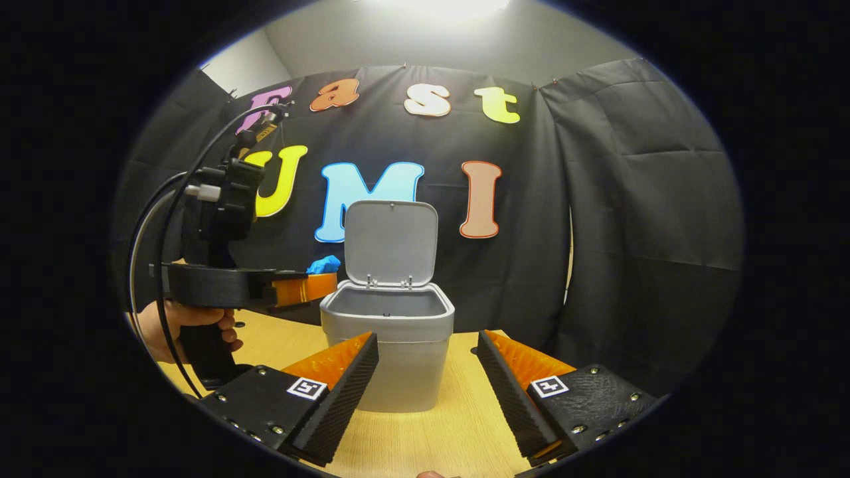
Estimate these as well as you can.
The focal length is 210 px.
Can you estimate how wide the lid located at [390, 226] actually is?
193 mm
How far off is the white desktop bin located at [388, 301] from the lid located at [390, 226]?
184 mm
